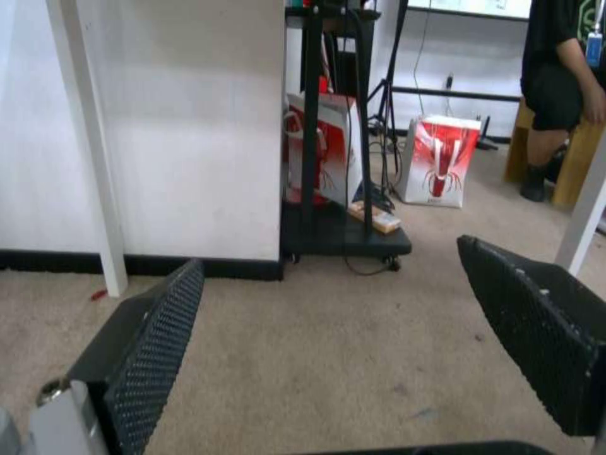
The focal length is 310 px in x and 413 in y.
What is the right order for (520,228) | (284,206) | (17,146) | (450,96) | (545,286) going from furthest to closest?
(450,96)
(520,228)
(284,206)
(17,146)
(545,286)

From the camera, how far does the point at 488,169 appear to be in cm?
214.7

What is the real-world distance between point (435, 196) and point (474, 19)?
1857mm

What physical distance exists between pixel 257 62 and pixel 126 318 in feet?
2.37

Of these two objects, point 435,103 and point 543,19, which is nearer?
point 543,19

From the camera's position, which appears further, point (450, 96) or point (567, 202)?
point (450, 96)

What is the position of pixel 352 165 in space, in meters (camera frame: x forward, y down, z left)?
(1.003, -0.166, -0.154)

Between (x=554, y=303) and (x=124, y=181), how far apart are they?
2.994 ft

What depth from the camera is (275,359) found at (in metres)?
0.69

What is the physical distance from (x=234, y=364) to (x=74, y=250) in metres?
0.57

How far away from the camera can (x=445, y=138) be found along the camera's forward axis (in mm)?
1395

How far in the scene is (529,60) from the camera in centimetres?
163.6

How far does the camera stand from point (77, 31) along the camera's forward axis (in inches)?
24.69

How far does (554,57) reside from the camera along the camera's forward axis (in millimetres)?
1538

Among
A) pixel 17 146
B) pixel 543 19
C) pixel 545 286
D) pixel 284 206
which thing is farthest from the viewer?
pixel 543 19

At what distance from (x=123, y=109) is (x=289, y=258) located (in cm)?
55.9

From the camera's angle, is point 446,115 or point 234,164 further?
point 446,115

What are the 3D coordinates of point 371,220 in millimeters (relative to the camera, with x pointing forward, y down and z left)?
(1016, -31, -218)

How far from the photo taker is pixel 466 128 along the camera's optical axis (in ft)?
4.55

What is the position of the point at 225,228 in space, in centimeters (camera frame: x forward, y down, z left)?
(86.0, -1.0, 22.5)

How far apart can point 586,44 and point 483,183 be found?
0.68 meters

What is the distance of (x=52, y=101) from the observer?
73.3cm

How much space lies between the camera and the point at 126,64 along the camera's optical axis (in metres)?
0.71
